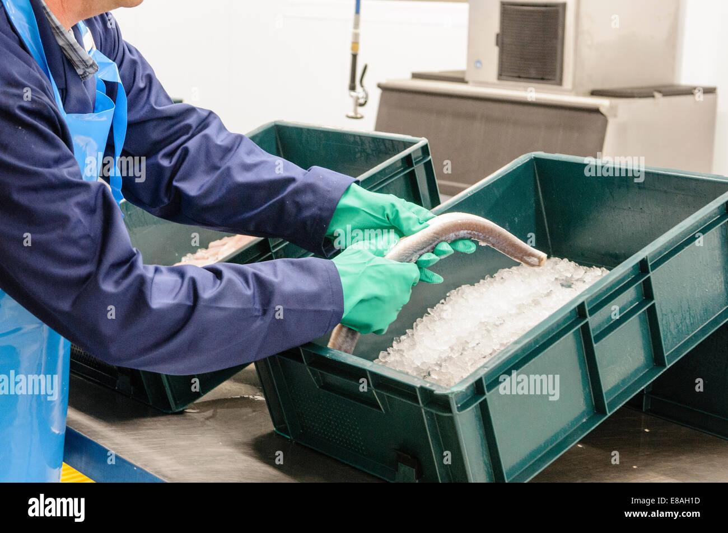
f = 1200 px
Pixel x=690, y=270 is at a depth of 1.64 metres.
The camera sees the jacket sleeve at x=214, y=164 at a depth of 1.79 metres.
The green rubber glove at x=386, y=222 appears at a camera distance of 1.77 metres.
